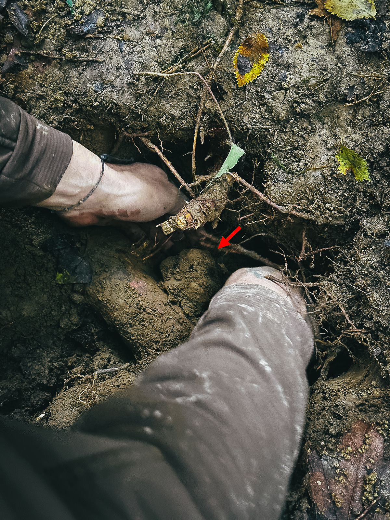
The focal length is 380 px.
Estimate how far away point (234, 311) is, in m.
0.358
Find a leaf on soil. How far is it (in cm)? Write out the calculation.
Position in the image: (251, 58)
Edge pixels: (239, 86), (261, 33)
Apparent size = sqrt((261 - 239)**2 + (86 - 33)**2) = 57 px
Real size ~ 6.0 cm
Depth = focal length * real size / apparent size = 380 * 6.0 / 57 = 40.0 cm
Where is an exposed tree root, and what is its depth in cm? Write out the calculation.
Position in the image: (270, 201)
Edge pixels: (230, 174), (314, 219)
Apparent size = sqrt((314 - 230)**2 + (219 - 174)**2) = 95 px
Real size ~ 10.4 cm
Depth = focal length * real size / apparent size = 380 * 10.4 / 95 = 41.6 cm
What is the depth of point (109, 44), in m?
0.412
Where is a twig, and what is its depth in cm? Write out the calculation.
Position in the image: (202, 80)
Edge pixels: (137, 71), (232, 140)
Apparent size = sqrt((232 - 137)**2 + (140 - 71)**2) = 117 px
Real size ~ 12.5 cm
Depth = focal length * real size / apparent size = 380 * 12.5 / 117 = 40.6 cm
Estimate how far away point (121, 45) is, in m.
0.411
